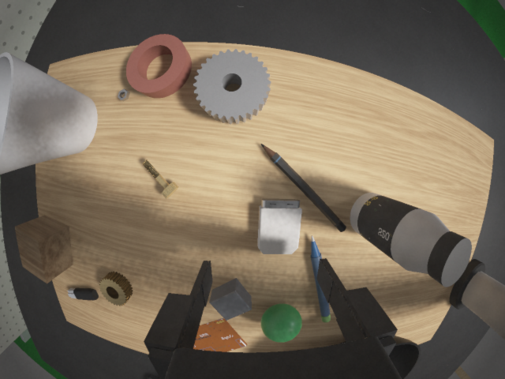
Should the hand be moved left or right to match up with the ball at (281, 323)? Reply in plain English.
Right!
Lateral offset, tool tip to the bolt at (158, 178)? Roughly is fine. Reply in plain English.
Around 9 cm to the left.
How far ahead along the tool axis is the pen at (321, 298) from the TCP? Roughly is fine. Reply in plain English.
3 cm or so.
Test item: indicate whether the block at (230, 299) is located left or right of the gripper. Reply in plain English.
Confirmed: left.
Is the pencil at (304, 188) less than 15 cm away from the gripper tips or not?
Yes.
